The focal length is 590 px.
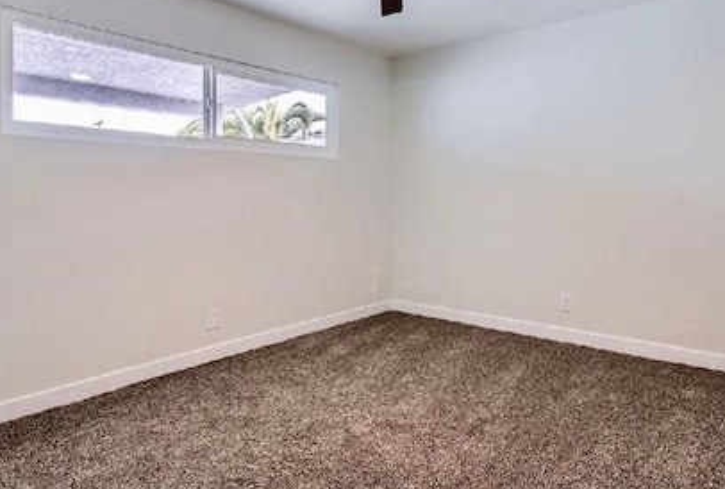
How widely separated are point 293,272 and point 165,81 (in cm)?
162

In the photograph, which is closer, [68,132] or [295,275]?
[68,132]

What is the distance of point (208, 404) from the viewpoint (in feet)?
10.3

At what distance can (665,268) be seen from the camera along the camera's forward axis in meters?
3.77

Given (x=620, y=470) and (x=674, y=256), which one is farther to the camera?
(x=674, y=256)

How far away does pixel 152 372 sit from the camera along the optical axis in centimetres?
352

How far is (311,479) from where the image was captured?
240 centimetres

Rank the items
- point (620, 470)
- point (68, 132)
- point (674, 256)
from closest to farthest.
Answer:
point (620, 470)
point (68, 132)
point (674, 256)

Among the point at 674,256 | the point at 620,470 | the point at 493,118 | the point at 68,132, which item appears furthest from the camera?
the point at 493,118

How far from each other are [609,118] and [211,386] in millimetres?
3074

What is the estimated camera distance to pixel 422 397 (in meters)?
3.22

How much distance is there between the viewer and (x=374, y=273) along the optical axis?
5.10 metres

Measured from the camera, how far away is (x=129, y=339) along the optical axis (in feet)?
11.2

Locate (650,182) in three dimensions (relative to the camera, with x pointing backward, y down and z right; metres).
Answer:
(-3.78, -0.41, 1.89)

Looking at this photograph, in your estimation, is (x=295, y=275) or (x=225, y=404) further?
(x=295, y=275)

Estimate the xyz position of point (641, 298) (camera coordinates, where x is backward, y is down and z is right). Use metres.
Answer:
(-3.88, 0.35, 1.84)

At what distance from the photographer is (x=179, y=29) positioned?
350cm

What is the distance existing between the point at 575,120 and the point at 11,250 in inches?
140

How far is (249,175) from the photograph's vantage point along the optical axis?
3983 millimetres

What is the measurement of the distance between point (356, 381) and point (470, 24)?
262cm

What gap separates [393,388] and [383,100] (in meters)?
2.68

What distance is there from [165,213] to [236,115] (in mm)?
878

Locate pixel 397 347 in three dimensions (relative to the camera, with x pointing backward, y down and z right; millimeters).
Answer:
(-4123, 699, 242)
